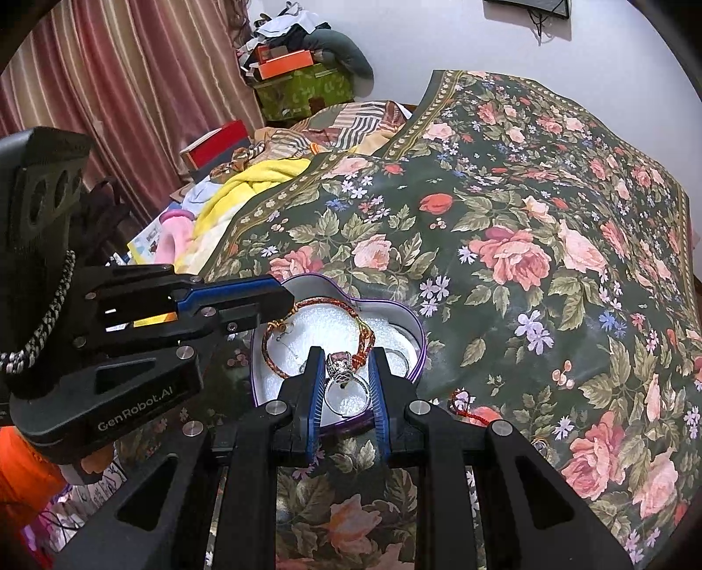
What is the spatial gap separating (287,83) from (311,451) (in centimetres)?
160.2

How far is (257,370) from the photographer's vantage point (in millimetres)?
143

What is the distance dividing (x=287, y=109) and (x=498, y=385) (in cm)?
165.8

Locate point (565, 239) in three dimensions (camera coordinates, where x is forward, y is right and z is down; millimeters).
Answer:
(163, 183, -42)

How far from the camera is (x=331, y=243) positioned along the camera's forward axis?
0.747 feet

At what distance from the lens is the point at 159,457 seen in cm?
5.0

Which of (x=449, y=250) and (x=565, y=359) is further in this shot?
(x=449, y=250)

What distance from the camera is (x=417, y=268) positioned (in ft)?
0.614

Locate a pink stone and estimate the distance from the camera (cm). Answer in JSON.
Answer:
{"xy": [340, 359], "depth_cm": 14.3}

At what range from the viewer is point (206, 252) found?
0.309 metres

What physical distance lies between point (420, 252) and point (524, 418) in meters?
0.137

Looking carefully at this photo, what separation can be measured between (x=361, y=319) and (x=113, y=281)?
0.489 ft

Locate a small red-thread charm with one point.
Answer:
(465, 401)

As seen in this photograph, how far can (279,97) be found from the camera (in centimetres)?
124.3

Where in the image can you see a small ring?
(542,445)

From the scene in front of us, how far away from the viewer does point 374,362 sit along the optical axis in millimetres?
106

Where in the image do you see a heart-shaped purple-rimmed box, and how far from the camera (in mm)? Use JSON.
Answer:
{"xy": [420, 340], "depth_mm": 140}

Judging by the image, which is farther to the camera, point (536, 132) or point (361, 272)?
point (536, 132)

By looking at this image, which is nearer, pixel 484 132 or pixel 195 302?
pixel 195 302

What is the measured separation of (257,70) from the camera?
109.8cm

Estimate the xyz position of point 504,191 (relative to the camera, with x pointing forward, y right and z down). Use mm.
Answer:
(204, 148, -90)
